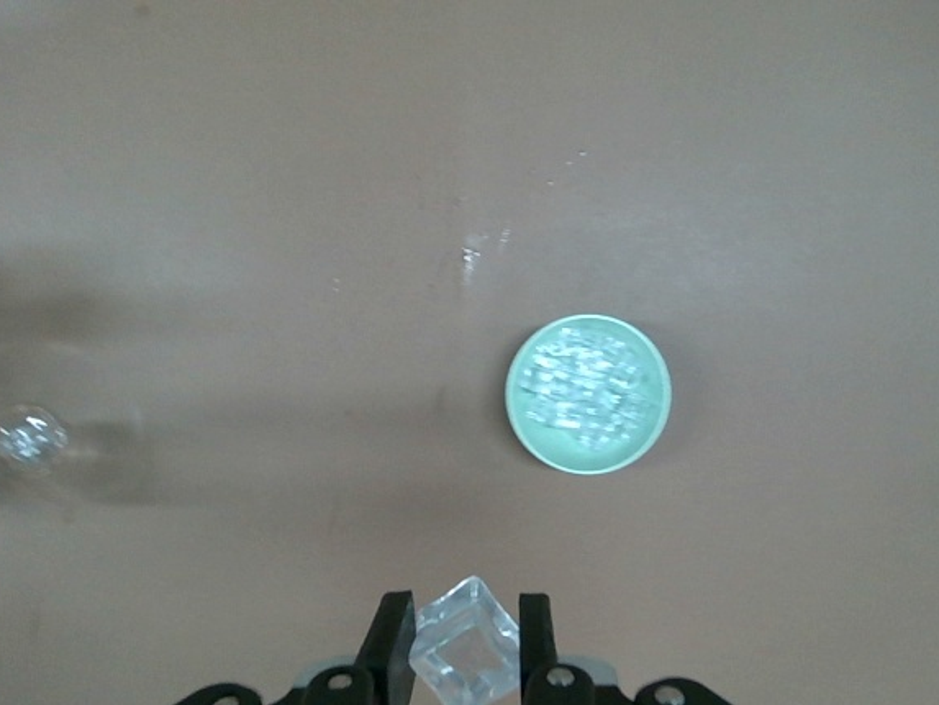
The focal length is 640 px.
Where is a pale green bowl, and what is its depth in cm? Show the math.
Position in the image: (548, 443)
Edges: (505, 395), (671, 395)
Span in the image = 671 − 505 = 166 px
Actual span ≈ 14.0 cm
Distance = focal length × actual span ÷ span in the image = 640 × 14.0 ÷ 166 = 54.0 cm
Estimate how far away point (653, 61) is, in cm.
54.3
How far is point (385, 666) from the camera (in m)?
0.12
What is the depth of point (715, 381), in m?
0.57
